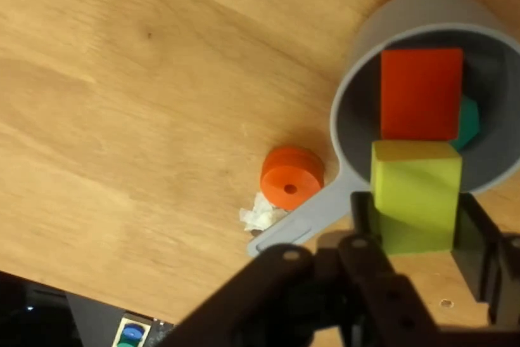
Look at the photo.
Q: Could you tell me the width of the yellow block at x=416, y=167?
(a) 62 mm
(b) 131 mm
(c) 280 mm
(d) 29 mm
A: d
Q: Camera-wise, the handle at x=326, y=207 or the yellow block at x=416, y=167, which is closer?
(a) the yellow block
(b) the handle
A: a
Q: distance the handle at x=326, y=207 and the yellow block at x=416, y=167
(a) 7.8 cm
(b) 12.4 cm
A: a
